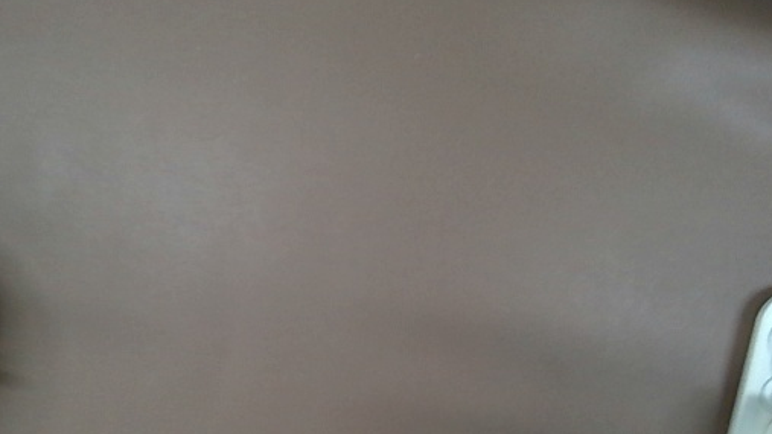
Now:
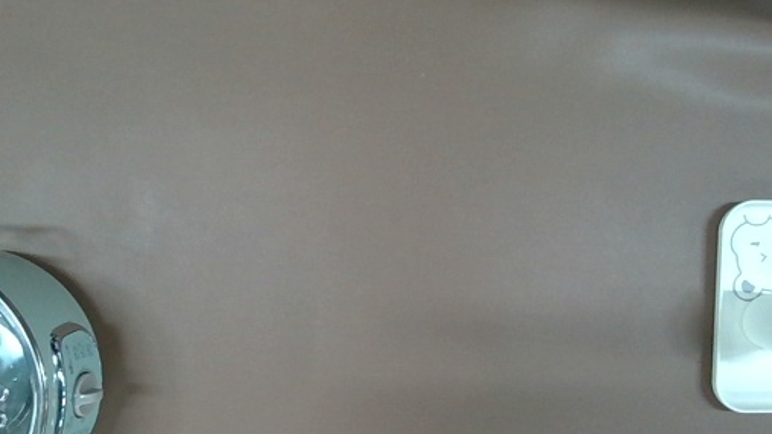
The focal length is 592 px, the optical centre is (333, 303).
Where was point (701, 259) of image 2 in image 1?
[727, 350]
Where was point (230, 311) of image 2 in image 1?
[131, 306]
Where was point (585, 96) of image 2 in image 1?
[619, 119]
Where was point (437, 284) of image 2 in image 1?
[390, 319]
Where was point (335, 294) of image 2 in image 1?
[262, 309]
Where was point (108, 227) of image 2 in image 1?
[2, 177]
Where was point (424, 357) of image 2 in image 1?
[357, 405]
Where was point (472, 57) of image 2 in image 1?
[486, 44]
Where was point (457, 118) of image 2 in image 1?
[452, 117]
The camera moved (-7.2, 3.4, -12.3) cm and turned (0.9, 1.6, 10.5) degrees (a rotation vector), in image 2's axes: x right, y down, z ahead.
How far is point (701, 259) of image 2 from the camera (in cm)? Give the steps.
Same point in image 1: (727, 350)
Lens distortion: small
Corrected for the turn = (727, 350) rotated by (-0.9, -1.6, -10.5) degrees = (707, 289)
Parallax in y = 289 − 259 = 30 px
Pixels from centre = 289 − 303 = -14 px
Depth = (focal length × move down − pixels from centre × move ahead) / parallax = (592 × 3.4 − (-14) × (-12.3)) / 30 = (2012.8 − 172.2) / 30 = 1840.6 / 30 = 61.4 cm
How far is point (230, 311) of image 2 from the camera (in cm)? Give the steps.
Same point in image 1: (131, 306)
Lens distortion: small
Corrected for the turn = (131, 306) rotated by (-0.9, -1.6, -10.5) degrees = (117, 354)
Parallax in x = 117 − 230 = -113 px
Pixels from centre = 117 − 333 = -216 px
Depth = (focal length × move right − pixels from centre × move ahead) / parallax = (592 × (-7.2) − (-216) × (-12.3)) / (-113) = (-4262.4 − 2656.8) / (-113) = -6919.2 / (-113) = 61.2 cm
